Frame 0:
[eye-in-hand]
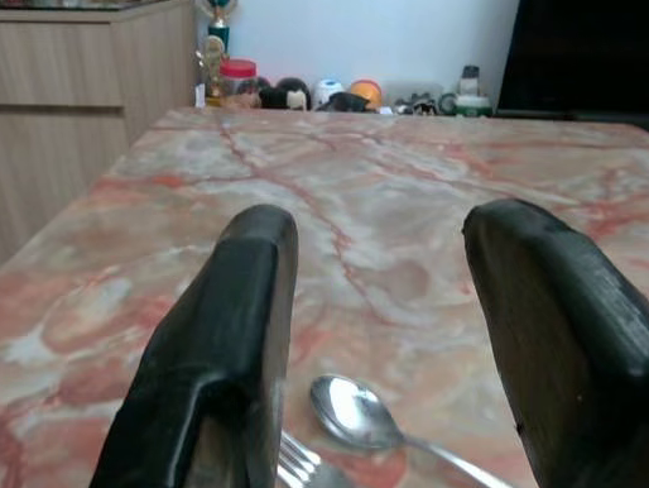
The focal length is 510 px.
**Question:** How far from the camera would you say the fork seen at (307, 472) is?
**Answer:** 27.8 cm

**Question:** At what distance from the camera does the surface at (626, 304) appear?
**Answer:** 6.5 cm

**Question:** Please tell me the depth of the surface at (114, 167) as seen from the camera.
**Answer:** 67.6 cm

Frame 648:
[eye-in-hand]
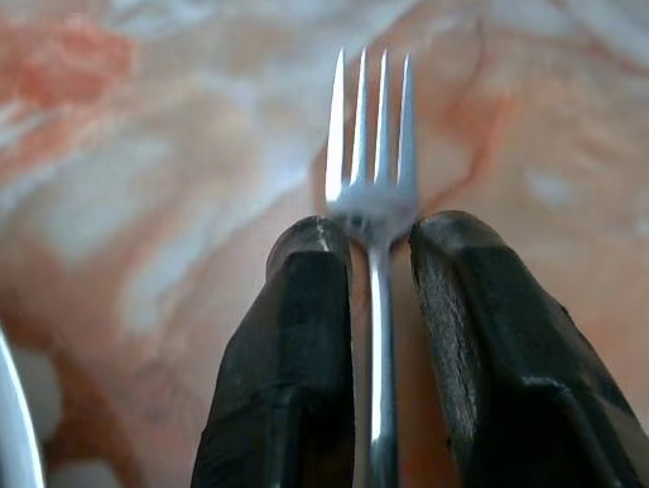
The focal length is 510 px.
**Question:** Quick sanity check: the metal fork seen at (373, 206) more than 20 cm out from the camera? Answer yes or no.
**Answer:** No

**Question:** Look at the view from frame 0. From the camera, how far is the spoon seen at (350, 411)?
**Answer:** 29.3 cm

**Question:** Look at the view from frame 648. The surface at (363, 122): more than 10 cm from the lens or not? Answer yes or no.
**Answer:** Yes

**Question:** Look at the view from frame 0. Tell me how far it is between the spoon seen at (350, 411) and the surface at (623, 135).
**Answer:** 84.6 cm

